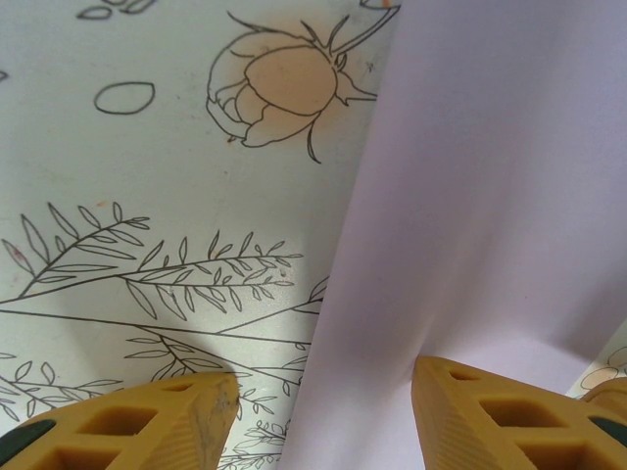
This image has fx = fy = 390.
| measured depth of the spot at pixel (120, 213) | 6.2 centimetres |
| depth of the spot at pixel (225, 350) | 8.3 centimetres |
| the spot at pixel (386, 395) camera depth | 10.2 centimetres |
